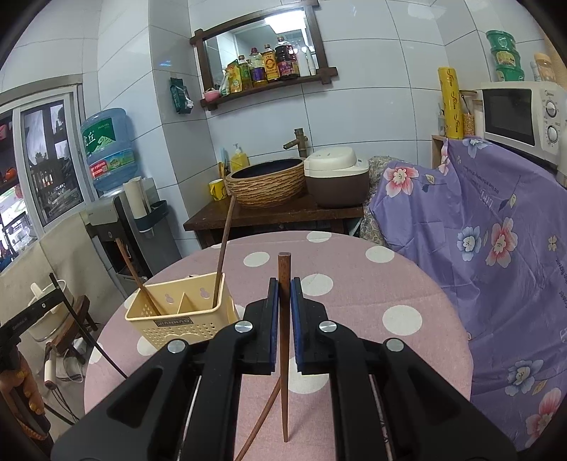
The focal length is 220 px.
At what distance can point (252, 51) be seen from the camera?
0.85m

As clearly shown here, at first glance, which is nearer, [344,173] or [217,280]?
[217,280]

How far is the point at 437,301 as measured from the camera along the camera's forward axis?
0.31m

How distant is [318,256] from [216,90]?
3.452ft

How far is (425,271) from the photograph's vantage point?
2.104ft

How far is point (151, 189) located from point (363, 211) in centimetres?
98.5

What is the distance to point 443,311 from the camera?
0.949 feet

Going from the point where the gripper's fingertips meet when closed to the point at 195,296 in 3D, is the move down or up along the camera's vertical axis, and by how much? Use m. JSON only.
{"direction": "down", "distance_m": 0.059}

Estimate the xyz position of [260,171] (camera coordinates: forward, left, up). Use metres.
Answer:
(1.102, 0.122, 0.300)

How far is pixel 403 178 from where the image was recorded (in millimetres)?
664

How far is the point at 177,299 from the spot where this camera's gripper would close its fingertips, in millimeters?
230

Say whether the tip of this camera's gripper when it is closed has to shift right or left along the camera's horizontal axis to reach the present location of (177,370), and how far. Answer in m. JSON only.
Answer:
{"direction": "left", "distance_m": 0.033}

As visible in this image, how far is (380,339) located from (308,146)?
1.02 metres

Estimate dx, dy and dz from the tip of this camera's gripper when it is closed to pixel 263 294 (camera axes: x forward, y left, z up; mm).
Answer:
(319, 45, -102)

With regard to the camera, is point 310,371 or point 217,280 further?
point 217,280

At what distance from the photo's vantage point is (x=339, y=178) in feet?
2.24

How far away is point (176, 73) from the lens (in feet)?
2.74

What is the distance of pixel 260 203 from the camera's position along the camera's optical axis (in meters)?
0.88

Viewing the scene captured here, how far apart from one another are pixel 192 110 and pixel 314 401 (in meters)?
1.31

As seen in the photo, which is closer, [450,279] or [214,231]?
[450,279]

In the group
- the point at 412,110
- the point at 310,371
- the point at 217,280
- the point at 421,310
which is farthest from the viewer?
the point at 412,110

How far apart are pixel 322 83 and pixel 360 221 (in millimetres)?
744

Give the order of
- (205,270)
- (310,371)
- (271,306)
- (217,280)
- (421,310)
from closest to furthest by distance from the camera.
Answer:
(310,371) < (271,306) < (217,280) < (421,310) < (205,270)

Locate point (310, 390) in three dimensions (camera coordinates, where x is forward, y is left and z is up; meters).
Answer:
(0.241, -0.037, -0.224)

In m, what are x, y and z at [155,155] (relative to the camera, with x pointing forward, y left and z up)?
(0.886, 0.628, 0.356)

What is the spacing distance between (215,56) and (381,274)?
4.641 feet

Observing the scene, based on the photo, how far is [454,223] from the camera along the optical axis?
651 millimetres
